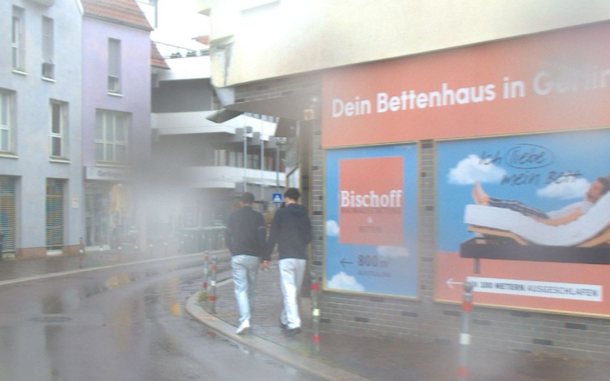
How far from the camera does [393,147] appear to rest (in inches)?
417

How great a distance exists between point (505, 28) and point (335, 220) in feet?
10.9

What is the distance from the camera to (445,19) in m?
9.92

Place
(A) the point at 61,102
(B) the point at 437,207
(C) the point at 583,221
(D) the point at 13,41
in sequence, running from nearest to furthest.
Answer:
(C) the point at 583,221
(B) the point at 437,207
(D) the point at 13,41
(A) the point at 61,102

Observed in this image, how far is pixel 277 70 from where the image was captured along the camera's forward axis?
11853 millimetres

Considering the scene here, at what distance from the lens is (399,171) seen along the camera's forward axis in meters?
10.5

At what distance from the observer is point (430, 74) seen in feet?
33.3

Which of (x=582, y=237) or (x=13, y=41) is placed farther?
(x=13, y=41)

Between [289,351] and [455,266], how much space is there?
7.13ft

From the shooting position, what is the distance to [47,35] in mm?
31232

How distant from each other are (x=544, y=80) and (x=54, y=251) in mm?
25754

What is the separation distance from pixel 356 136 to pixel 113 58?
2610 cm

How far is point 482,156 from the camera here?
9.71 metres

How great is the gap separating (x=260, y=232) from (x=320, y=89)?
6.57 ft

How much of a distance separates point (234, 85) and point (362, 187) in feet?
9.42

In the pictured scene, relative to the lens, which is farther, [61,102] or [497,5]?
[61,102]

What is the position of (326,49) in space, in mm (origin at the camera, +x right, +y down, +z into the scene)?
(277, -1776, 11226)

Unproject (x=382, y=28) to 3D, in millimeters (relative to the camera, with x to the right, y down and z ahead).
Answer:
(951, -1900, 10527)

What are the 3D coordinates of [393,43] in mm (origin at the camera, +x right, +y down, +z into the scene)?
(1082, -1711, 10437)

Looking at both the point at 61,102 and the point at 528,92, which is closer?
the point at 528,92

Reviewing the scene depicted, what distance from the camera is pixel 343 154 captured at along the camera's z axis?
11.2 meters

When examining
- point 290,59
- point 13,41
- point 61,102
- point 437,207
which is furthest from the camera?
point 61,102

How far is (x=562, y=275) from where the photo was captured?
9.03m
